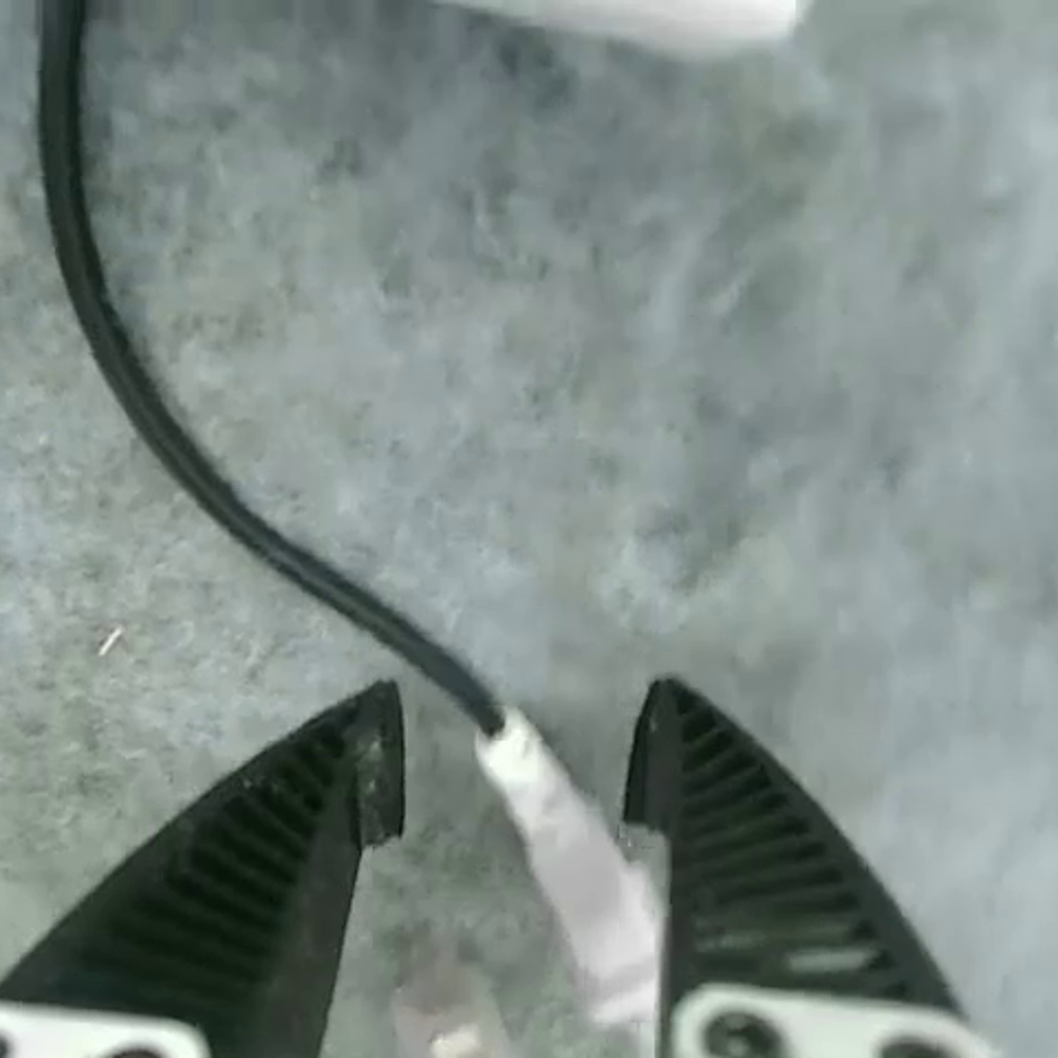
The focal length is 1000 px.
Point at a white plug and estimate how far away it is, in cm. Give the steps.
Location: (602, 898)
Opposite edges: (541, 889), (622, 854)
Size in the image = sqrt((622 - 541)^2 + (889 - 854)^2) = 88 px
Physical size: about 1.2 cm
Depth = focal length * physical size / size in the image = 1000 * 1.2 / 88 = 13.6 cm
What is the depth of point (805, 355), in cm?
11.7
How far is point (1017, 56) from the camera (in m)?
0.104
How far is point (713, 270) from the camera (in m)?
0.111
